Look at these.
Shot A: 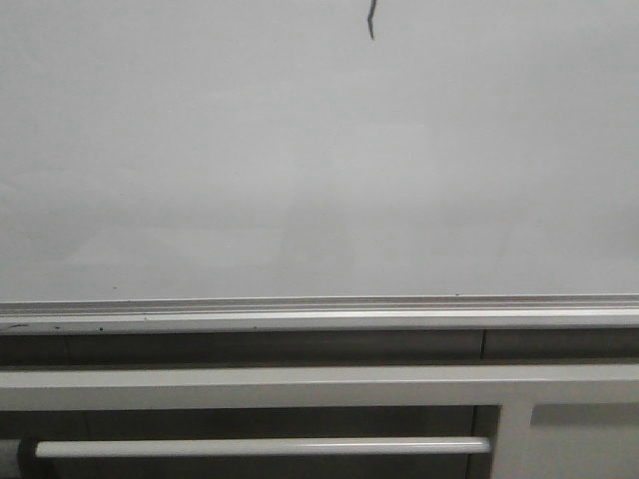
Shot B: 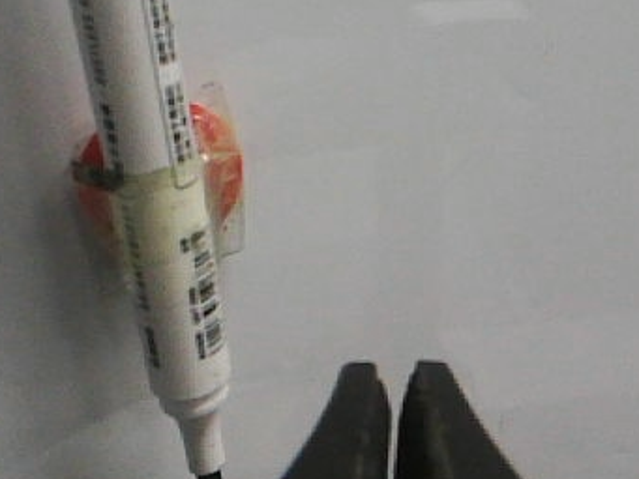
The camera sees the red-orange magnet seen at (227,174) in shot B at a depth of 6.9 inches.
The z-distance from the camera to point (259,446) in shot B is 8.5 inches.
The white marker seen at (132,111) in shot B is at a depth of 5.8 inches.
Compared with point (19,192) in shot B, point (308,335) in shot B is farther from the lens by 1.4 inches.
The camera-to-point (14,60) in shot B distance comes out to 6.6 inches.
